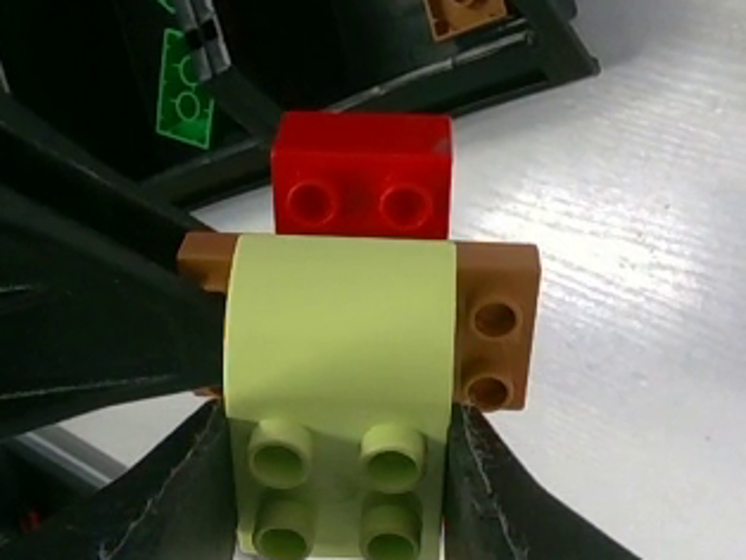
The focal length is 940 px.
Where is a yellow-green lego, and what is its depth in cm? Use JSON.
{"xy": [338, 323], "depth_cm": 13.5}
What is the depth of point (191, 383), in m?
0.166
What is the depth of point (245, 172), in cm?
39.3
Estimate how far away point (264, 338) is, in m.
0.135
